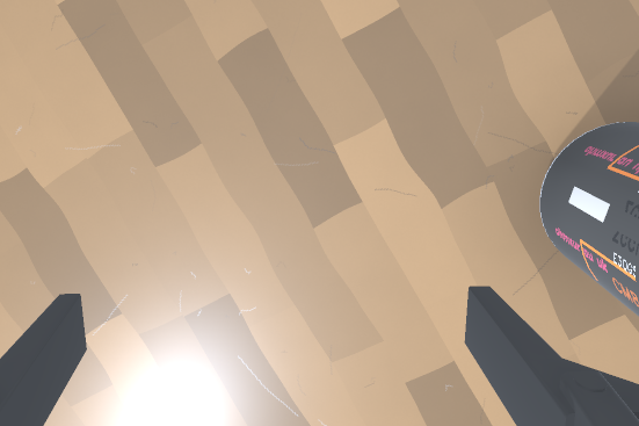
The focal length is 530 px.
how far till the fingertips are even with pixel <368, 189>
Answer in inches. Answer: About 4.6 in.
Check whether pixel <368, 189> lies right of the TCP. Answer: yes
